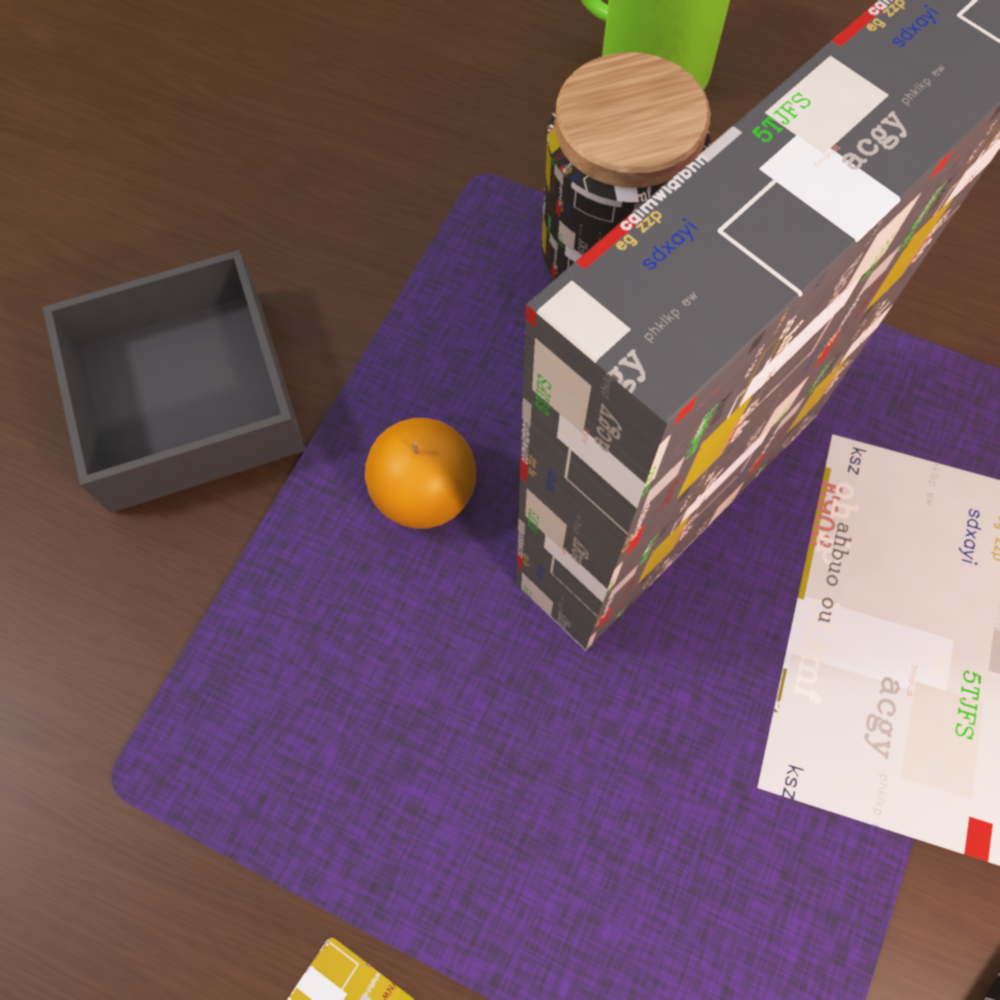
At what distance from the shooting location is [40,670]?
0.516 meters

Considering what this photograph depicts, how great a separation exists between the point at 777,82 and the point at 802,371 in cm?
37.5

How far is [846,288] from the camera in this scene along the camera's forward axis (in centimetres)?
31.9

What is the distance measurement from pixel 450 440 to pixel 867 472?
0.245 meters

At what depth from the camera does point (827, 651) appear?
515 millimetres

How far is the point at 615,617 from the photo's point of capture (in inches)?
20.11

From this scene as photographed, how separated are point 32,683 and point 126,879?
0.118 metres

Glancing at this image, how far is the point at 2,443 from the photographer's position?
0.565m

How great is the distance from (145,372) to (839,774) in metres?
0.455

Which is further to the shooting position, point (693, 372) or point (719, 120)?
point (719, 120)

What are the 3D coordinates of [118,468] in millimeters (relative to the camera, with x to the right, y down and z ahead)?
(-205, -17, 510)

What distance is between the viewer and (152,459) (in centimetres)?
51.2

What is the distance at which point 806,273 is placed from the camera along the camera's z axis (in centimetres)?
27.0

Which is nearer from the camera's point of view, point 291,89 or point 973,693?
point 973,693

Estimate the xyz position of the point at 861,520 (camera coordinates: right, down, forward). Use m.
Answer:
(0.206, 0.012, 0.542)

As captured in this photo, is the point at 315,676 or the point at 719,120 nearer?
the point at 315,676

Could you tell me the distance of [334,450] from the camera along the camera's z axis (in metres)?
0.560

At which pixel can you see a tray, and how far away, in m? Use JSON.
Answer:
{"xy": [170, 382], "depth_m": 0.573}
